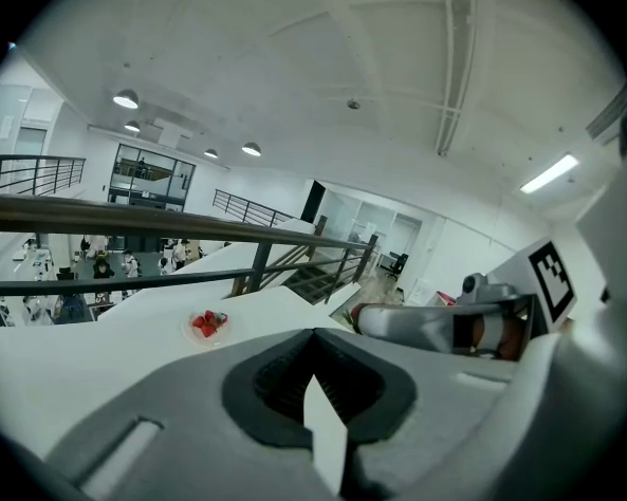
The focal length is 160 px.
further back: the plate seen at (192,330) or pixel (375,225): pixel (375,225)
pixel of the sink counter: no sink counter in view
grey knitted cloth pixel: no grey knitted cloth visible
